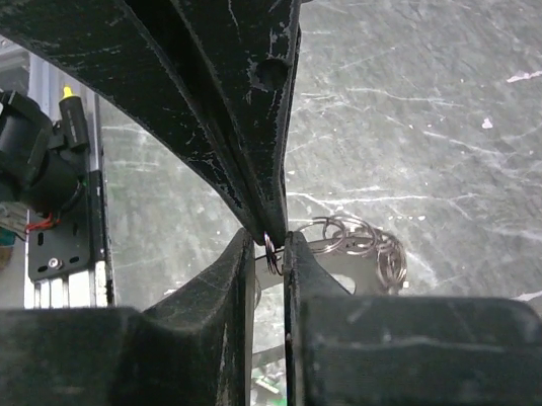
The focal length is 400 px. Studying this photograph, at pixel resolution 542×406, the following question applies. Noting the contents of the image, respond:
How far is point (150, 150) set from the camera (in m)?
0.48

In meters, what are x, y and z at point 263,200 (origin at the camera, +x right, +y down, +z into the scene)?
(-0.002, -0.001, 0.121)

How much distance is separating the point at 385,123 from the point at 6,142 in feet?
1.21

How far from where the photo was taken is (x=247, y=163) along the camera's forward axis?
0.11m

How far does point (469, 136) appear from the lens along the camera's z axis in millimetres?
422

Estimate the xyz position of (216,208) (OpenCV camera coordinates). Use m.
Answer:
(-0.059, 0.005, 0.439)

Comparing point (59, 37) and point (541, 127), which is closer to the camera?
point (59, 37)

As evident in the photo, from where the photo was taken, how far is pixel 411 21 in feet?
1.62

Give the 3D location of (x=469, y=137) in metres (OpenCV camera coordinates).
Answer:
(0.217, -0.072, 0.422)

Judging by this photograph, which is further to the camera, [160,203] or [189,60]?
[160,203]

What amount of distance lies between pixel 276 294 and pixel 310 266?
298mm

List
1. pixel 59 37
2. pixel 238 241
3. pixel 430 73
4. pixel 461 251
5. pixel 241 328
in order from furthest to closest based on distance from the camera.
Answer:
pixel 430 73 → pixel 461 251 → pixel 238 241 → pixel 241 328 → pixel 59 37

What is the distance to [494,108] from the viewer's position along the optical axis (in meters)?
0.43

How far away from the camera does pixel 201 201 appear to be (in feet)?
1.46

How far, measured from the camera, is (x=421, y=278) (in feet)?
1.23

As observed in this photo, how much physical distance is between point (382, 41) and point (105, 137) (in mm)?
366

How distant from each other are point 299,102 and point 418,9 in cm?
20.8

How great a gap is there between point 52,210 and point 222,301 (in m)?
0.42

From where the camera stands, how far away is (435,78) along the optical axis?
1.498 ft

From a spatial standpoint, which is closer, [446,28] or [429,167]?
[429,167]

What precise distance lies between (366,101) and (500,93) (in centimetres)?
15.2

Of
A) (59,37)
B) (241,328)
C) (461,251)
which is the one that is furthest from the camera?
(461,251)

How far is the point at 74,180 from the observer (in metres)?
0.45
